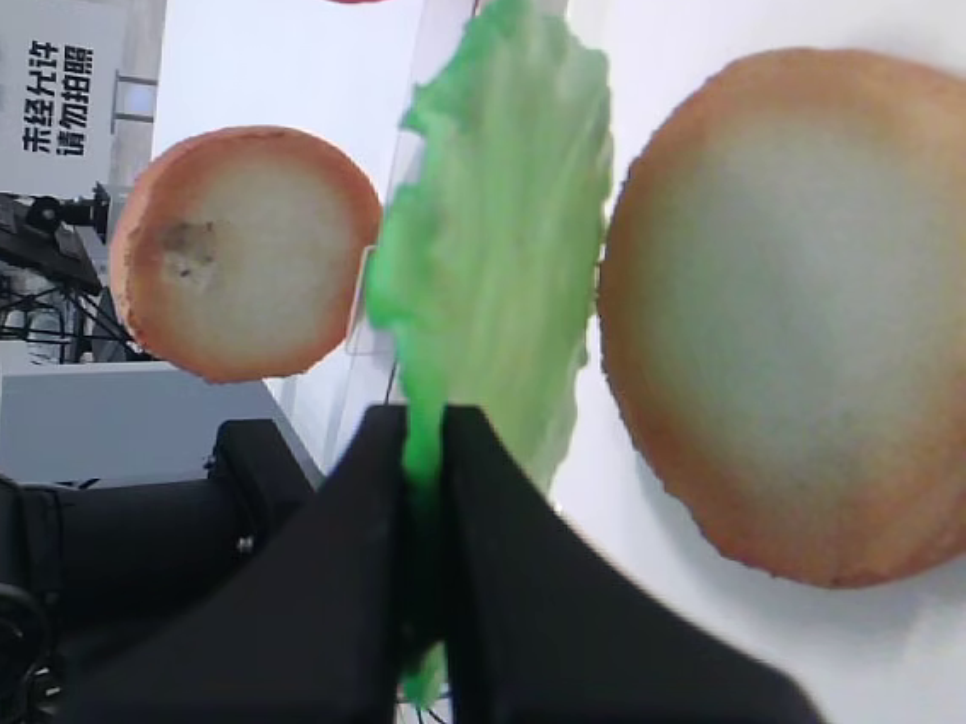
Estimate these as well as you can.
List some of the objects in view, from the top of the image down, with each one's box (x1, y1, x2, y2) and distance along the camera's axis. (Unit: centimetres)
round bread bun: [598, 49, 966, 588], 15.3 cm
round bread bun: [111, 126, 382, 383], 27.9 cm

